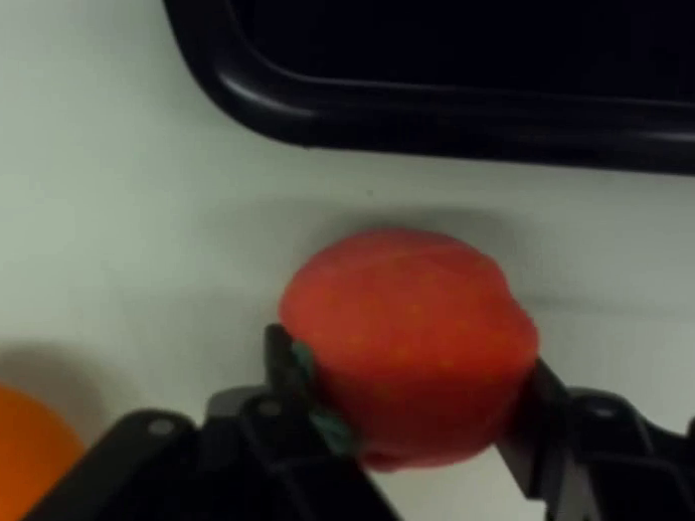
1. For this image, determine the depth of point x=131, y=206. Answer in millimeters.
roughly 187 mm
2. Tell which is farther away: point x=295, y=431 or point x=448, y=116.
point x=448, y=116
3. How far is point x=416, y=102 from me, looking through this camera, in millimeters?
roughly 160 mm
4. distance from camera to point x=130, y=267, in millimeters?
roughly 186 mm
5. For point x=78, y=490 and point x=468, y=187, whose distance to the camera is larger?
point x=468, y=187
